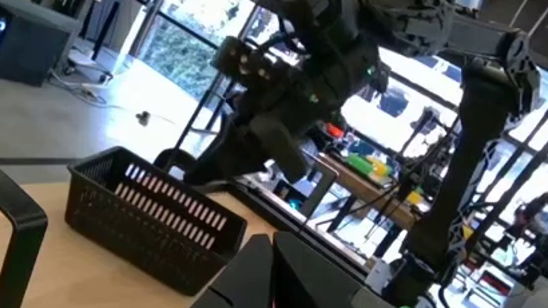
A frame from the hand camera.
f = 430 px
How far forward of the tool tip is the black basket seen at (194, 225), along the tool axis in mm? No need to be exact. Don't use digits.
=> three hundred sixty-one millimetres
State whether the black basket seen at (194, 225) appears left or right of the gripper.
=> left
